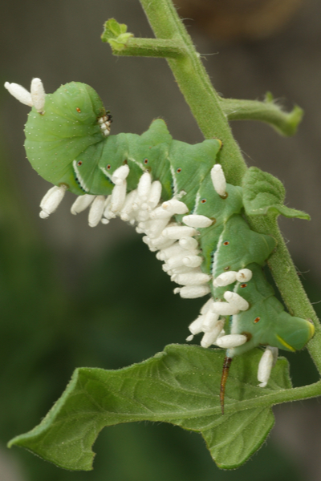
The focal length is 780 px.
Q: I'd like the distance from the camera to the serrated green leaf at (163, 400). Round it. Say it as you would aloud.
A: Ten centimetres.
Q: Estimate the distance between the camera and the point at (156, 363). Round it. Say it as you would aloud.
A: Ten centimetres.
Q: What's the z-distance of the point at (156, 213) from the camera? Round it. Say it as you would aloud.
A: Ten centimetres.
Q: What distance is the point at (258, 230) from the camera at? Round it. Say it as you would aloud.
A: Ten centimetres.
